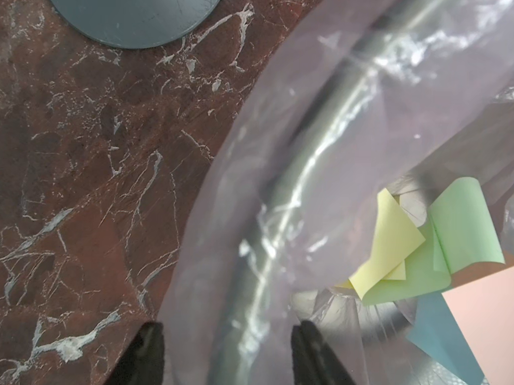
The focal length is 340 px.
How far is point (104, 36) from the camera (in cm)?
32.9
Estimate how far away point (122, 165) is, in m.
0.332
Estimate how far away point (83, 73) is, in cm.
33.7
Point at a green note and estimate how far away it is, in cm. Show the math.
Pixel: (458, 211)
Edge pixels: (437, 235), (490, 217)
Span in pixels = sqrt((490 - 437)^2 + (235 - 217)^2) = 56 px
Real span: about 3.4 cm
Depth = focal length * real span / span in pixels = 340 * 3.4 / 56 = 20.6 cm
